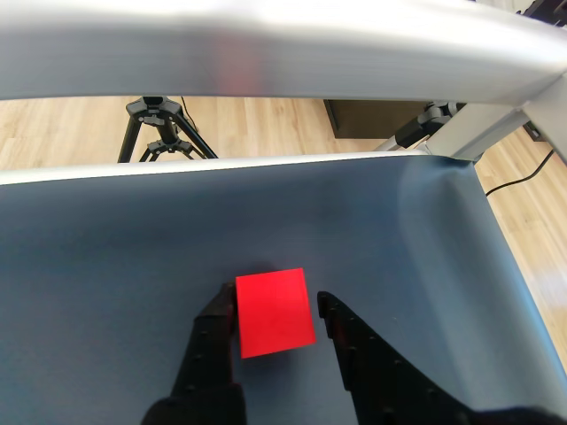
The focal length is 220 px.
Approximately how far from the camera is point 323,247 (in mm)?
159

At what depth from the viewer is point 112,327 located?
12.3cm

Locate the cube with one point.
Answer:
[275, 312]
